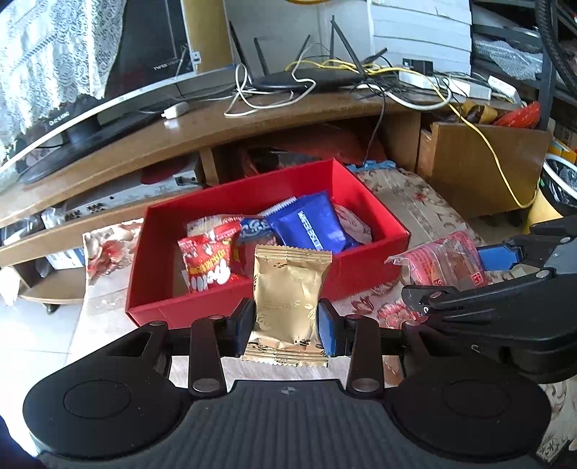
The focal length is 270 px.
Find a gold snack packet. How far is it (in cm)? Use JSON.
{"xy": [289, 276], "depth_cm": 15.5}
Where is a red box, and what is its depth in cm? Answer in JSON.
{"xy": [357, 269], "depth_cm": 25.1}
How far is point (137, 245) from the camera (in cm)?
27.4
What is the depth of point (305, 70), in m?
0.524
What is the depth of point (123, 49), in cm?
38.3
